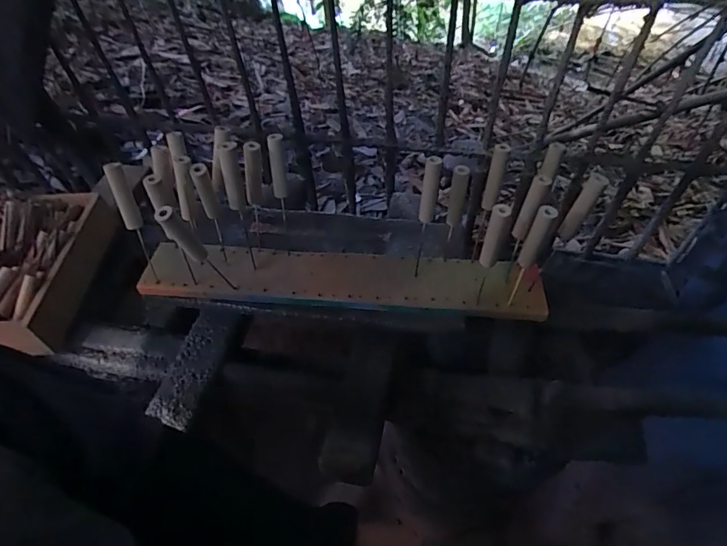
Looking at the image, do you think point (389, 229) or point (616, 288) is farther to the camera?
point (616, 288)

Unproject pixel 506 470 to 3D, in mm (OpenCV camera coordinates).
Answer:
(193, 267, 615)

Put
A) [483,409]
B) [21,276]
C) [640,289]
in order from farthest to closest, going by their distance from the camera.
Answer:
[640,289]
[21,276]
[483,409]

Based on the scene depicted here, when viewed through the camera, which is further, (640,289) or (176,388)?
(640,289)

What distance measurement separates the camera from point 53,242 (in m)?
0.710

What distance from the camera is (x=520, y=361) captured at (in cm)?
72.7

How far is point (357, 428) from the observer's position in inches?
21.86

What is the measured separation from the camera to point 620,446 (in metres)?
0.606

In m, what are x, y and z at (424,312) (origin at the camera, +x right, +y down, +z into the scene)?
(0.081, 0.052, 0.608)

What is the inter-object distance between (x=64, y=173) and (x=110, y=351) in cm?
133.3

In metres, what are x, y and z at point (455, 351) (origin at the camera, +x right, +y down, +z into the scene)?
(0.142, 0.122, 0.706)

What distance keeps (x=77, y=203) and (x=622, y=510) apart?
1.368 meters

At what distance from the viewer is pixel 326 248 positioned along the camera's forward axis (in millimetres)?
700

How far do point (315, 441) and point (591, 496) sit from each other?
939 mm

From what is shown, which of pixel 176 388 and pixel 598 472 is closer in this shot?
pixel 176 388

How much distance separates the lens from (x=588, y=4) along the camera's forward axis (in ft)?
2.596

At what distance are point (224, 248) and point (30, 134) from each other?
91.0cm

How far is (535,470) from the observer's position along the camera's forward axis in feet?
2.030

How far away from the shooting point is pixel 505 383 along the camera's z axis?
0.616 metres

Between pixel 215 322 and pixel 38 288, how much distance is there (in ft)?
0.863

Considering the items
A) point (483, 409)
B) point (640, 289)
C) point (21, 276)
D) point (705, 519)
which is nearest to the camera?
point (483, 409)

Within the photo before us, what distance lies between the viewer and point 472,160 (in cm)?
109.9

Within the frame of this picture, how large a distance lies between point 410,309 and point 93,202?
594 millimetres
